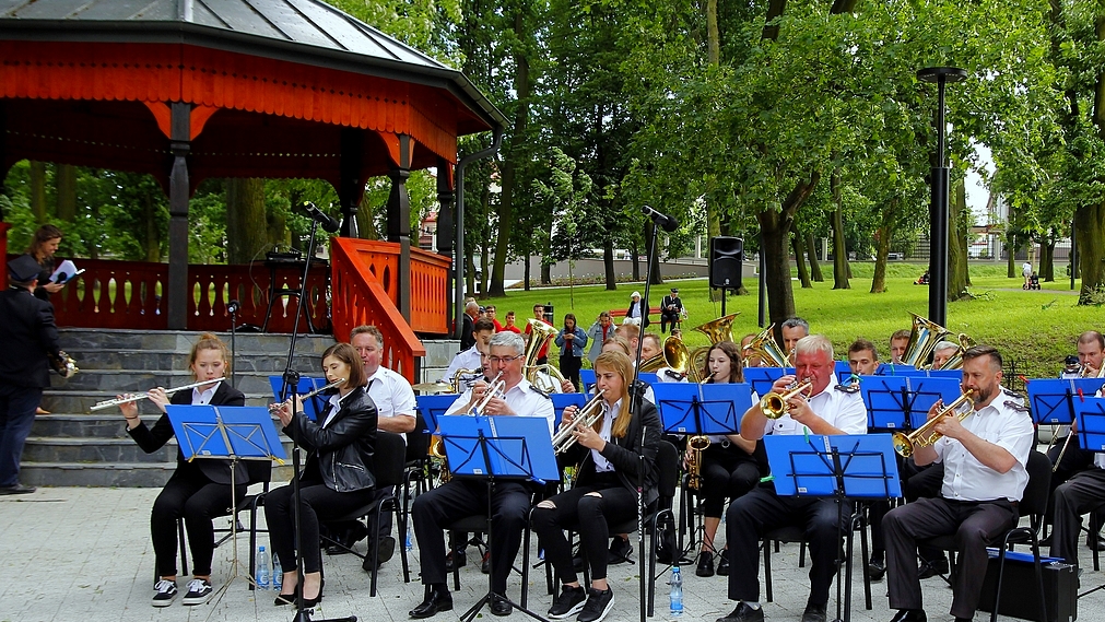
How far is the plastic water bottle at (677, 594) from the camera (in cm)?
781.6
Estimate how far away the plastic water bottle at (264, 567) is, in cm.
841.4
